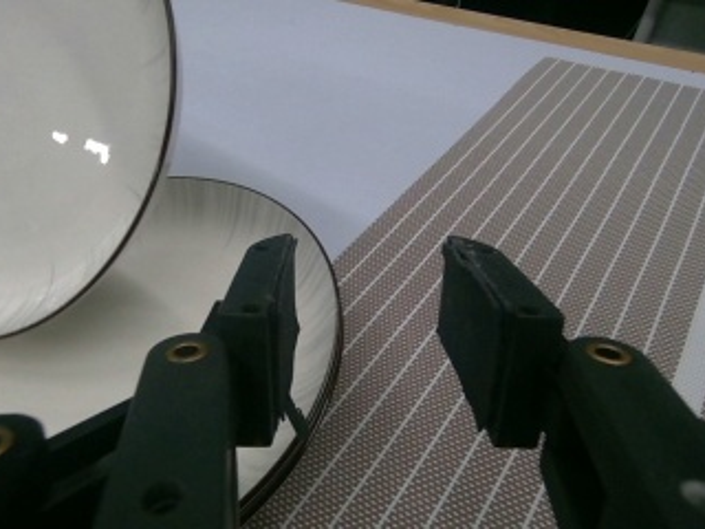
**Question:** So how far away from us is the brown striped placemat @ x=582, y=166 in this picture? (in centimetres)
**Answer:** That's 29.3cm.

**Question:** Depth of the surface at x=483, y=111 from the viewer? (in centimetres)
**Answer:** Maybe 34.4cm.

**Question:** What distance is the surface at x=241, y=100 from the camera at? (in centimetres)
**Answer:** Looks like 36.6cm.

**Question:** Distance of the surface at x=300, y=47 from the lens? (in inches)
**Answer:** Roughly 17.1in.

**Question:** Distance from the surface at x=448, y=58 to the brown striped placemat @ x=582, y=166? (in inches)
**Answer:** That's roughly 6.8in.

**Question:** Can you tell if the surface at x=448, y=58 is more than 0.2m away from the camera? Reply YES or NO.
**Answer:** YES

